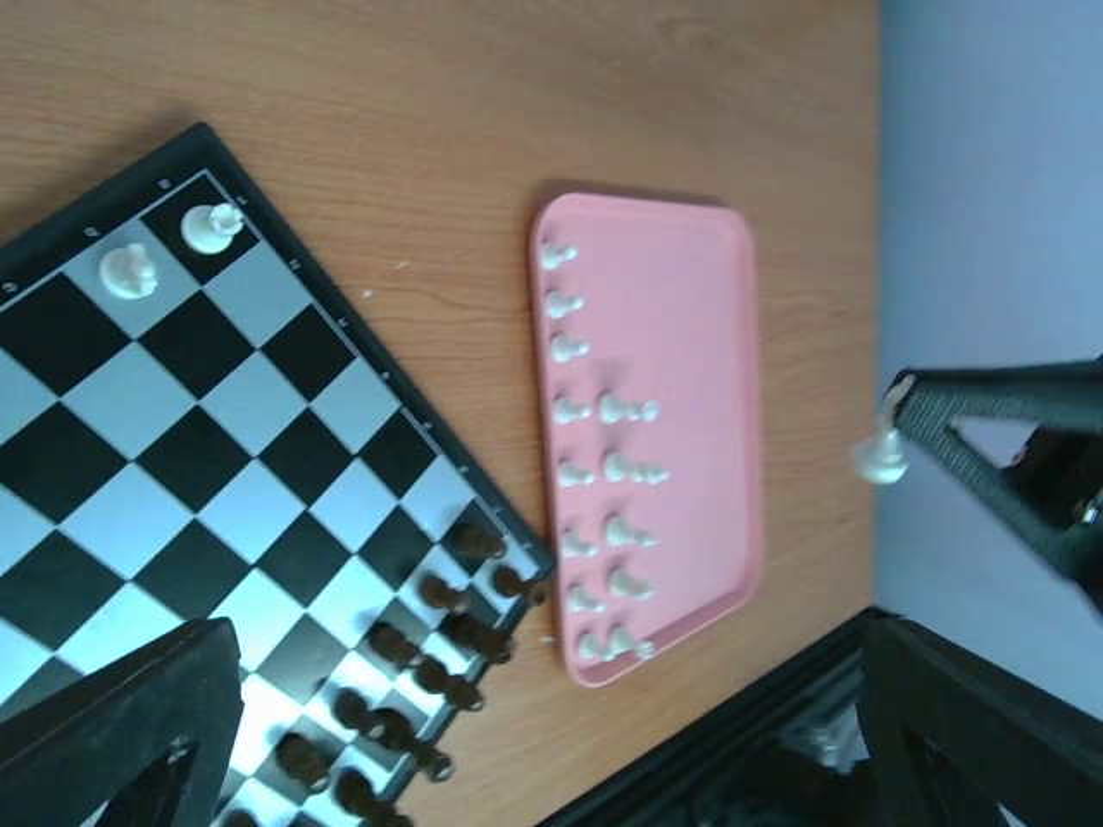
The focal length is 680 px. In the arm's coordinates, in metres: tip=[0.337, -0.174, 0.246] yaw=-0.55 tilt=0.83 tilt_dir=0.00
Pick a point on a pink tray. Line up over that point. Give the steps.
Pink tray: pixel (660, 271)
Spot straight below the gripper: (164, 490)
Error right in the image ≈ 0.312 m
Error up in the image ≈ 0.119 m
Image right, in the arm's axes = (cos(yaw), sin(yaw)) = (cos(-0.55), sin(-0.55)) = (0.853, -0.523)
Image up, in the arm's axes = (-sin(yaw), cos(yaw)) = (0.523, 0.853)
Move = error right * image right + error up * image up = 0.312 * (0.853, -0.523) + 0.119 * (0.523, 0.853) = (0.328, -0.062) m
Target = tip + move = (0.337, -0.174) + (0.328, -0.062) = (0.665, -0.236) m
Length of the move = sqrt(0.328^2 + (-0.062)^2) = 0.334 m
Lined up to begin with (within 0.02 m)? 0.334 >= 0.02, so no
